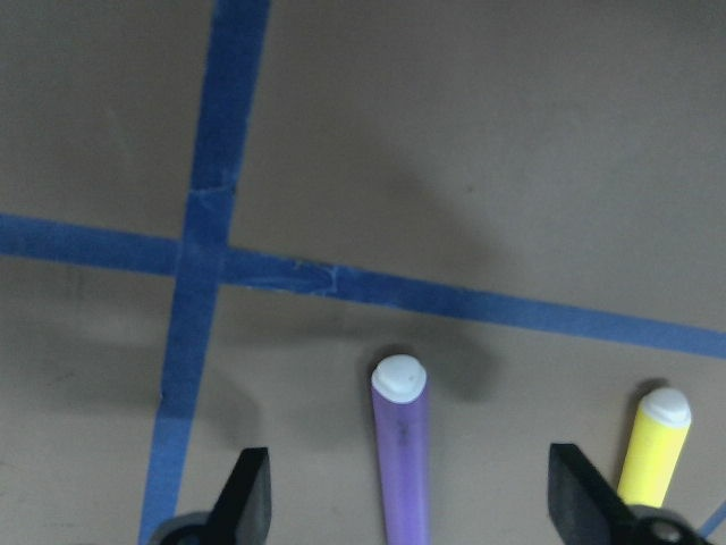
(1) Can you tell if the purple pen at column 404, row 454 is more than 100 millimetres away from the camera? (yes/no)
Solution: Yes
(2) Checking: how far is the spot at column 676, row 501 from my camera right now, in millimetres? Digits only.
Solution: 233
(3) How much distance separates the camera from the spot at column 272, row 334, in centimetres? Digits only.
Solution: 15
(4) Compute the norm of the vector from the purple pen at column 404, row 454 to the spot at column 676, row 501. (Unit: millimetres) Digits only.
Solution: 146
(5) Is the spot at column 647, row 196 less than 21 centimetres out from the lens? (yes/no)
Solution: Yes
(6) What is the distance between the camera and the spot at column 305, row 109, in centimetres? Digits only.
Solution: 12
